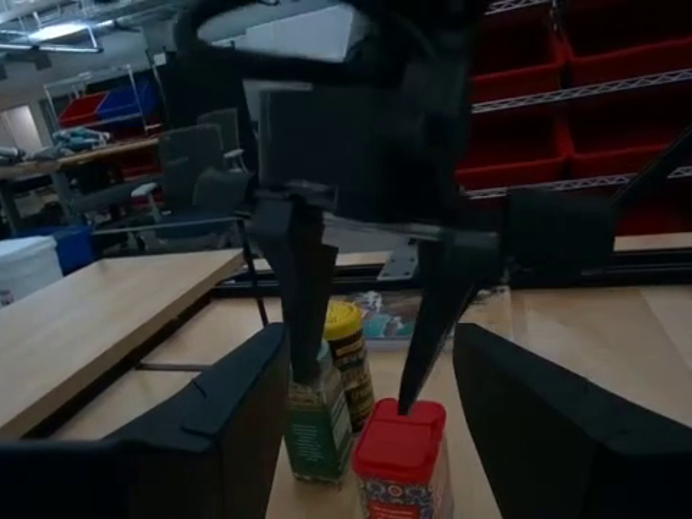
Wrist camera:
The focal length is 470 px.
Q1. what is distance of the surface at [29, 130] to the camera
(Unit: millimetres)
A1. The surface at [29, 130] sits about 4753 mm away.

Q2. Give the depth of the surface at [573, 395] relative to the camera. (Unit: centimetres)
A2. Somewhere near 7.0 cm.

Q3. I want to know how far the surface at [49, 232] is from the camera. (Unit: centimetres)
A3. Roughly 304.5 cm.

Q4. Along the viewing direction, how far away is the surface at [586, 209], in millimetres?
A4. Around 173 mm.

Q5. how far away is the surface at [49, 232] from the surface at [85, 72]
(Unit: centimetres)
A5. The distance is about 285.2 cm.

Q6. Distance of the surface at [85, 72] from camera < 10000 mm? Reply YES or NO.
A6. YES.

